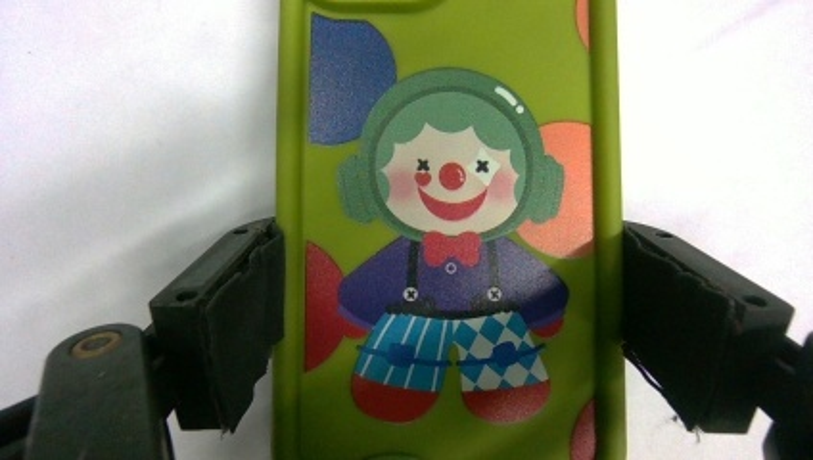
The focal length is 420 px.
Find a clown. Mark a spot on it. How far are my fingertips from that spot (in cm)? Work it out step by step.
Where the fingertips would meet: at (442, 258), depth ≈ 11.4 cm
Clown: at (451, 238), depth ≈ 8.1 cm
Forward = object depth - fingertip depth = 8.1 - 11.4 = -3.3 cm
Right of the fingertips ≈ -0.1 cm
Down from the fingertips ≈ -0.6 cm
Total distance = sqrt(forward^2 + right^2 + down^2) = sqrt((-3.3)^2 + (-0.1)^2 + (-0.6)^2) = 3.4 cm
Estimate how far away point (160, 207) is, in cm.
10.1
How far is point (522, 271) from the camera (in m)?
0.080
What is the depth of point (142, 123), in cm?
10.3
